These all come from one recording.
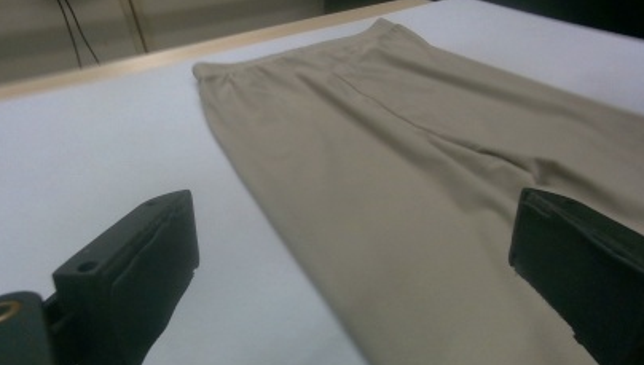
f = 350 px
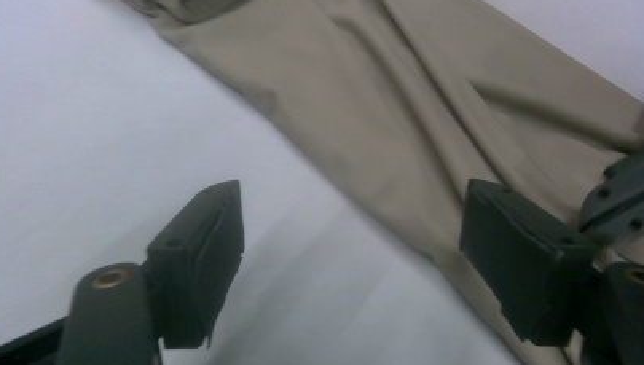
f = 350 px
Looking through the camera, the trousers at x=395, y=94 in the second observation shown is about 16.3 cm away.
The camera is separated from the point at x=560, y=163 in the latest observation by 15.2 cm.
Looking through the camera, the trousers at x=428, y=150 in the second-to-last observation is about 26.1 cm away.
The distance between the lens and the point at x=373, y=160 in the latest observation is 14.2 cm.
